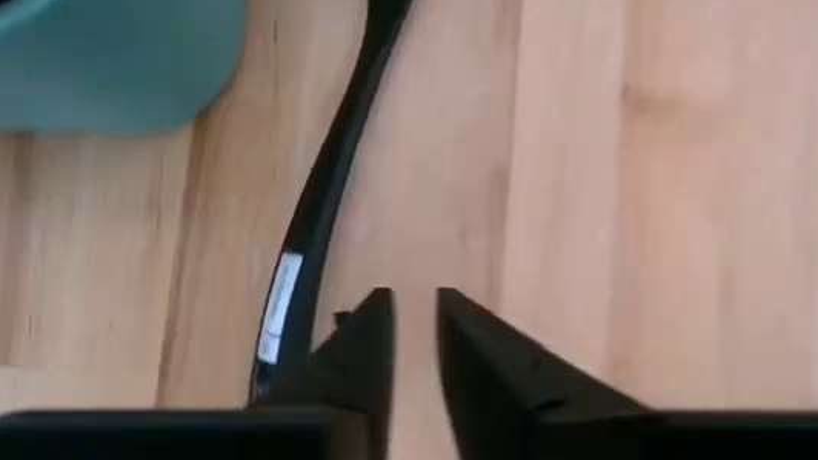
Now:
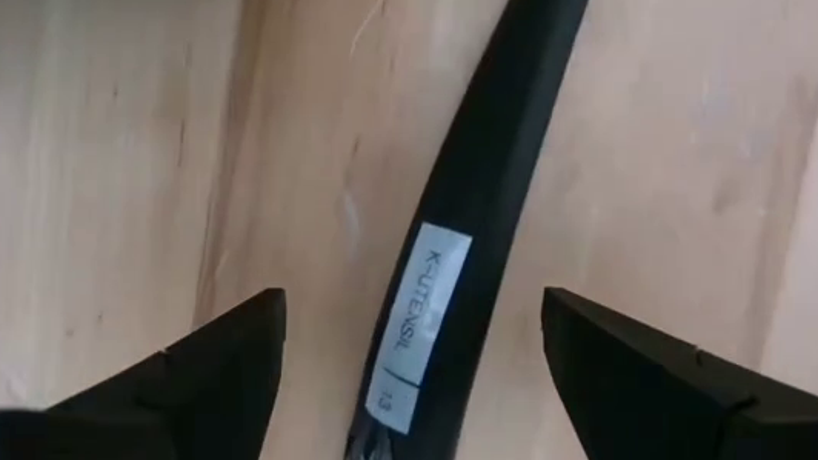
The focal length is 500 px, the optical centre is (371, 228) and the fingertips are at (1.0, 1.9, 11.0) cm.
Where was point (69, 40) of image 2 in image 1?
[95, 174]
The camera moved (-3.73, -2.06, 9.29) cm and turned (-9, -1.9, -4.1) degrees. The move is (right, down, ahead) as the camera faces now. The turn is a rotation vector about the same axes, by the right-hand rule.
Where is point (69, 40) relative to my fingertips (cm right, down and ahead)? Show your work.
Match in image 1: (95, 174)
Lens distortion: small
With the camera's turn undone = (95, 174) rotated by (9, 1.9, 4.1) degrees = (115, 75)
Disparity in x = 115 − 69 = 46 px
Pixels from centre = 115 − 371 = -256 px
Depth = (focal length × move right − pixels from centre × move ahead) / disparity = (500 × (-3.73) − (-256) × 9.29) / 46 = (-1865 − (-2378.24)) / 46 = 513.24 / 46 = 11.2 cm
Right of the camera = (x − centre x) × depth / focal length = (69 − 371) × 11.2 / 500 = -6.8 cm
Down from the camera = (y − centre y) × depth / focal length = (40 − 228) × 11.2 / 500 = -4.2 cm
Offset = (right, down, depth) − fingertips = (-6.8, -4.2, 11.2) − (1.0, 1.9, 11.0) = (-7.8, -6.1, 0.2) cm
Between the fingers? no
